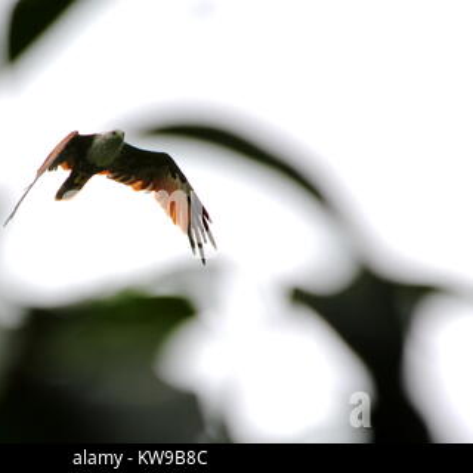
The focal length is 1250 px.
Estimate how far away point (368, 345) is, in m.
3.295
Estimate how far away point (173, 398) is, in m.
3.603
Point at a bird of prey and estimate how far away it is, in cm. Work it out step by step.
Location: (130, 175)
Edges: (55, 148), (209, 216)
Size in the image = √((209 - 55)² + (216 - 148)²) = 168 px
True size ≈ 64.0 cm
Depth = focal length × true size / size in the image = 1250 × 64.0 / 168 = 476.2 cm
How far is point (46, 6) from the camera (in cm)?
361.9
